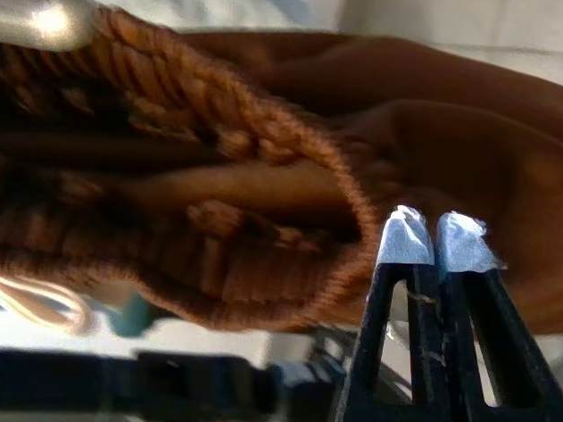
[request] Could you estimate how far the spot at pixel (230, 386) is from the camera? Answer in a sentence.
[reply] The spot at pixel (230, 386) sits about 0.611 m away.
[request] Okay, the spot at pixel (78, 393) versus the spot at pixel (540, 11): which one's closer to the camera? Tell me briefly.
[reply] Looks like the spot at pixel (78, 393).
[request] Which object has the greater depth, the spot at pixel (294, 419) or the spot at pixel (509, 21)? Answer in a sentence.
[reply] The spot at pixel (509, 21) is more distant.
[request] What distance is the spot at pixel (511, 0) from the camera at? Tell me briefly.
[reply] Roughly 1.126 m.
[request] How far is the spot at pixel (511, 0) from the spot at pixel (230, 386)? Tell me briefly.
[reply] roughly 0.952 m
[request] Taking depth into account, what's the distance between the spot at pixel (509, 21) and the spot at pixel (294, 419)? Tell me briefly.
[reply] About 0.904 m apart.
